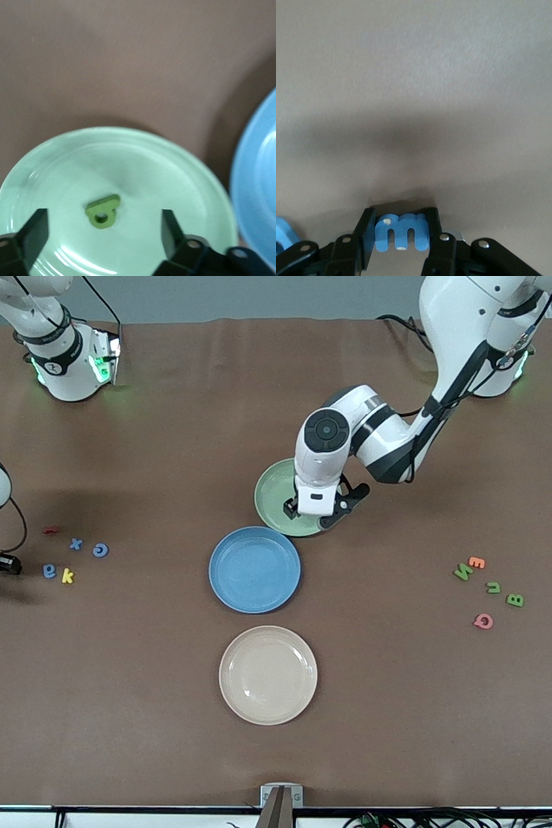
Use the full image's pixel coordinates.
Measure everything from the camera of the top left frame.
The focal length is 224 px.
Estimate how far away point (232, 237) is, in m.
0.169
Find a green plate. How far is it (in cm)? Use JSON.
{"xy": [48, 166], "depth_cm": 18.7}
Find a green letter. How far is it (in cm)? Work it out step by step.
Position in the image: (102, 210)
Edge pixels: (88, 219), (116, 208)
Size in the image = sqrt((116 - 88)**2 + (219 - 208)**2) = 30 px
True size ~ 2.6 cm
Distance = focal length * true size / size in the image = 224 * 2.6 / 30 = 19.4 cm
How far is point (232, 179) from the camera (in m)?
0.157
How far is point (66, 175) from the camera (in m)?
0.192
